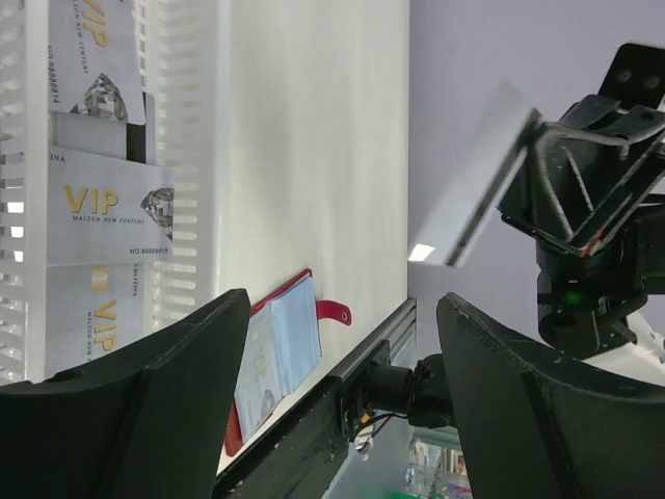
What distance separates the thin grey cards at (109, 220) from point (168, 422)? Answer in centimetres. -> Straight line: 15.7 cm.
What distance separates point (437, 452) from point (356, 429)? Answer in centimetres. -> Straight line: 50.6 cm.
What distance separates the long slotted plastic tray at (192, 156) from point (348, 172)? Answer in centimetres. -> Straight line: 29.3 cm.
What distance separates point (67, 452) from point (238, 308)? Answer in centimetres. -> Straight line: 7.9 cm.
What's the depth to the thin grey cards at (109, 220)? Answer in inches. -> Maybe 8.2 in.
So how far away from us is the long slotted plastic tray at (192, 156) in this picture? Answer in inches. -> Roughly 9.3 in.
